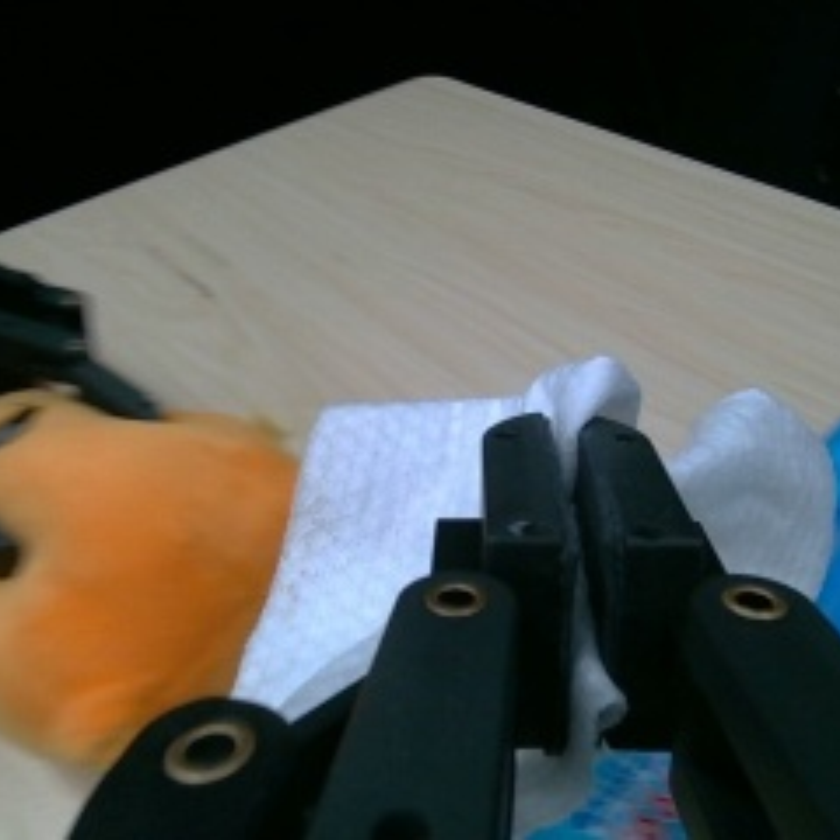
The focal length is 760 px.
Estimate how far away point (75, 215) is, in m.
0.553
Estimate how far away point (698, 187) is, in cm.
51.1
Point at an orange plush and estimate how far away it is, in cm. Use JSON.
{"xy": [71, 645], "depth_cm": 20.5}
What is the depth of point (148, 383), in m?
0.399
